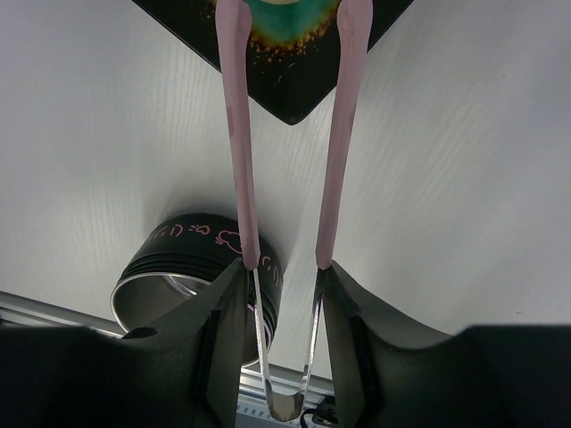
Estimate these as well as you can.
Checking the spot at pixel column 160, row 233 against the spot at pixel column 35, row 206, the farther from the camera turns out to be the spot at pixel column 35, row 206.
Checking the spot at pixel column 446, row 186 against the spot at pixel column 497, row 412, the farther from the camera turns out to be the spot at pixel column 446, row 186.
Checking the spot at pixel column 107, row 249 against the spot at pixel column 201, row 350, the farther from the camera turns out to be the spot at pixel column 107, row 249.
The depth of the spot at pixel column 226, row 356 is 9 centimetres.
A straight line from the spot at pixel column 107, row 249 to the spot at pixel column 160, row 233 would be 9 centimetres long.
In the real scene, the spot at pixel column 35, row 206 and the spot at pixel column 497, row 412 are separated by 34 centimetres, point to point.
